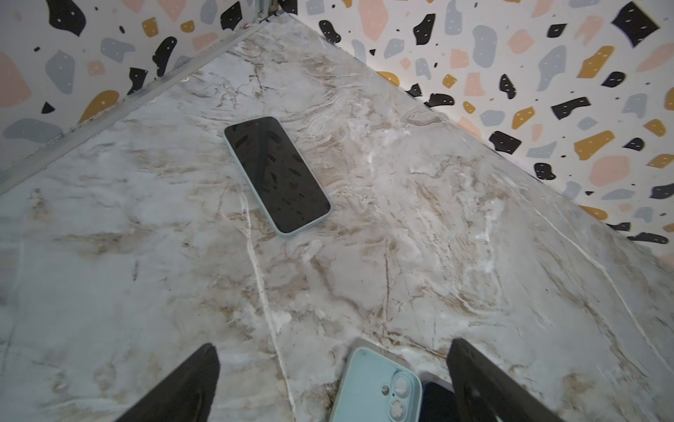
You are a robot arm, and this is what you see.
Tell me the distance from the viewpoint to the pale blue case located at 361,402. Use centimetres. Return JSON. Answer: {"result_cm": 21.4}
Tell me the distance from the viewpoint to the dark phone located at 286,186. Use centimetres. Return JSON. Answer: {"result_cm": 27.5}
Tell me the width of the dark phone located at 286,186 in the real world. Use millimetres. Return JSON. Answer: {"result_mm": 70}
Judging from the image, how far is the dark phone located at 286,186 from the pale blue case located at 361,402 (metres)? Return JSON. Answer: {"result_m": 0.215}
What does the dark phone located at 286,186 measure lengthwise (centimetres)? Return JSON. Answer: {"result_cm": 14.7}
